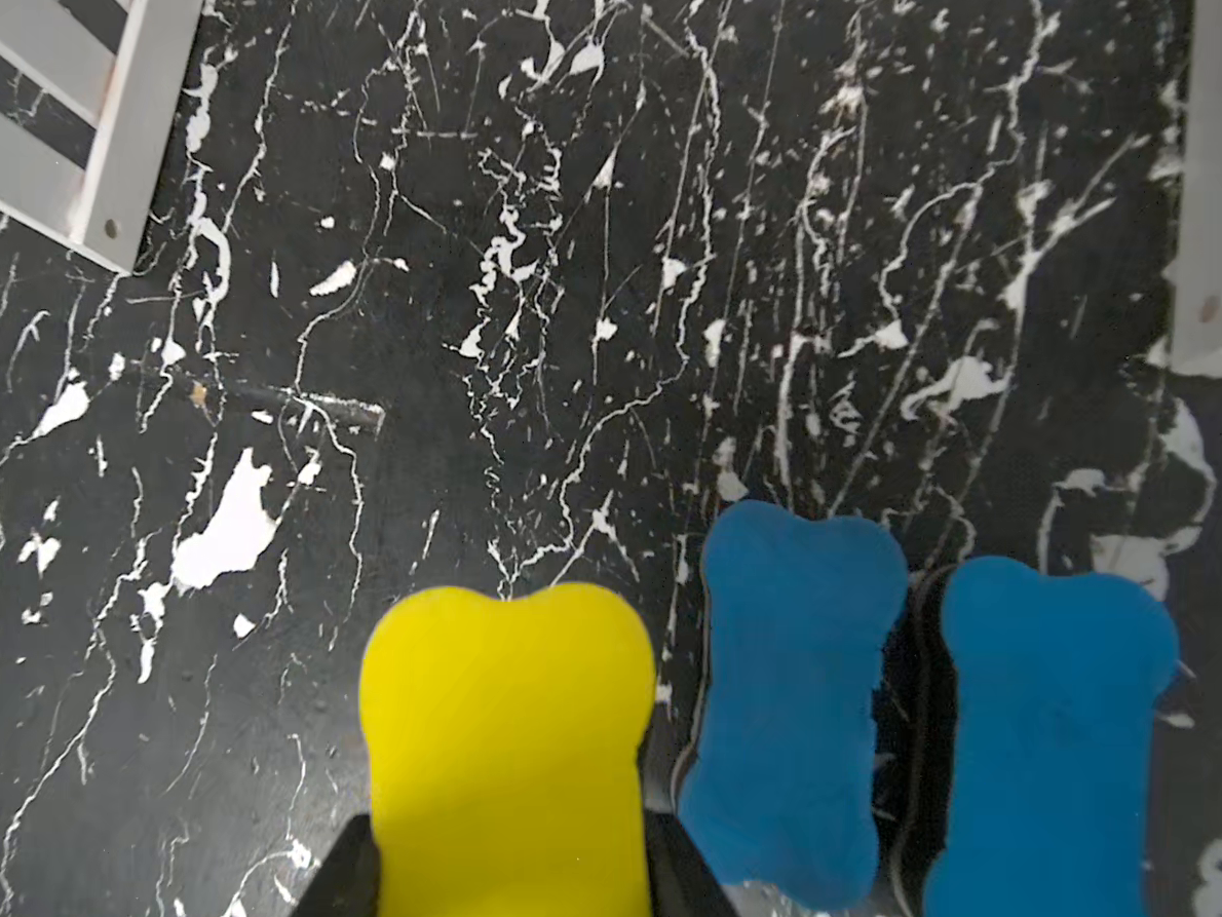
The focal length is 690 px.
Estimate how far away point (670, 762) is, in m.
0.16
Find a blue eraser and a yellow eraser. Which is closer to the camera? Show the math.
Blue eraser: at (809, 584), depth ≈ 14.0 cm
Yellow eraser: at (508, 691), depth ≈ 8.9 cm
Compare the depths: 8.9 < 14.0
Answer: yellow eraser
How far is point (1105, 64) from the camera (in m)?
0.16
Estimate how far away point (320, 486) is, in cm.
19.4
